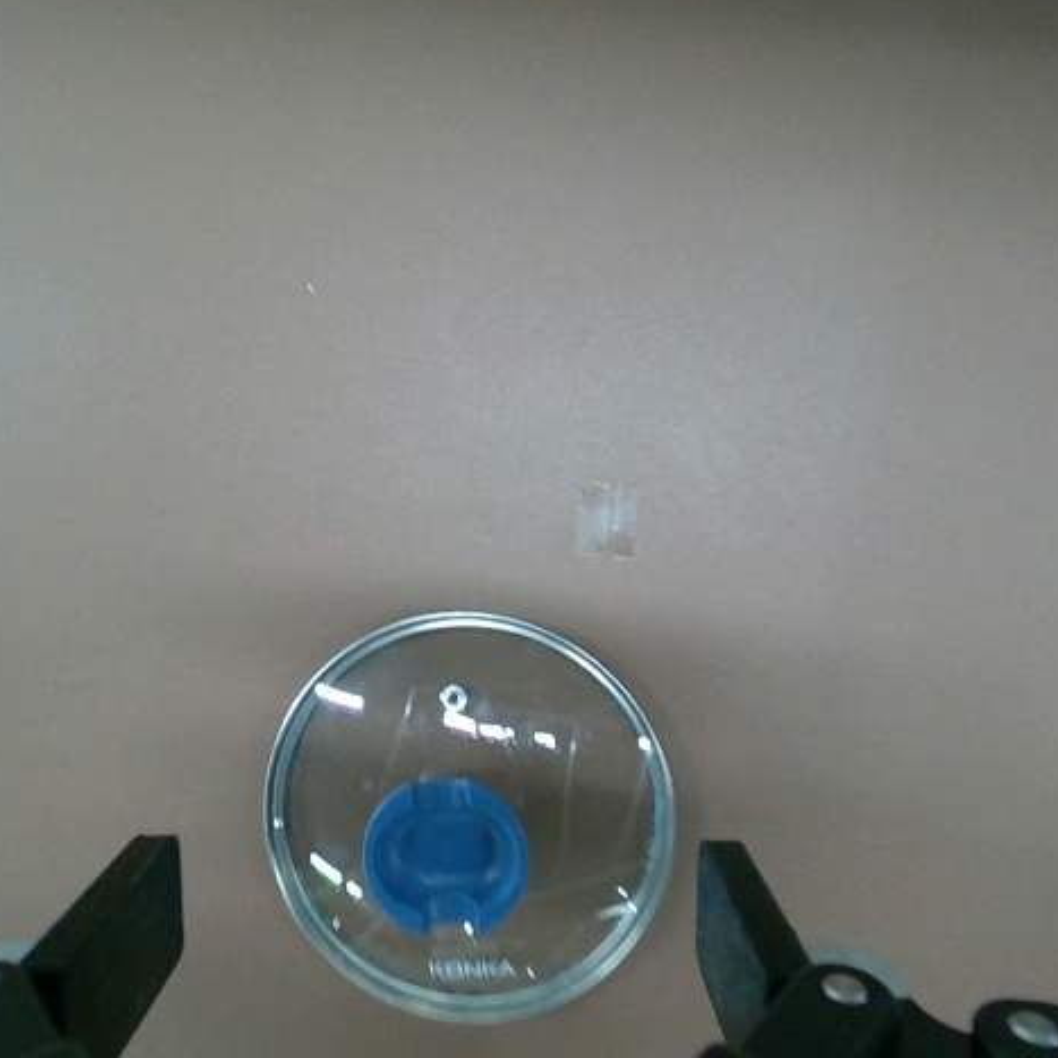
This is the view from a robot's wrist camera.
The distance between the lens and the blue knob is 32 centimetres.
A gripper closing on the small pale scrap seen at column 610, row 504 needs an opening of about 2 centimetres.
The distance from the camera to the small pale scrap seen at column 610, row 504 comes out to 36 centimetres.
